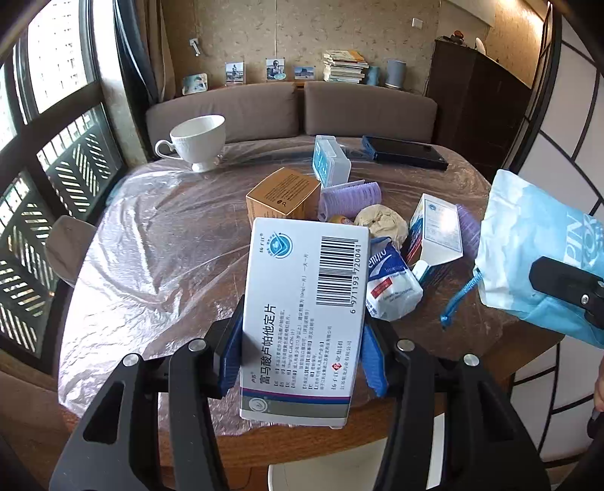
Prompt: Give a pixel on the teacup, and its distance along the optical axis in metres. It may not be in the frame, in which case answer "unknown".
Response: <199, 139>, 0.265 m

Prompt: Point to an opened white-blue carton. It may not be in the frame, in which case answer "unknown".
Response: <433, 234>

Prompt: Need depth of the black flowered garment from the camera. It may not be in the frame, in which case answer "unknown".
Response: unknown

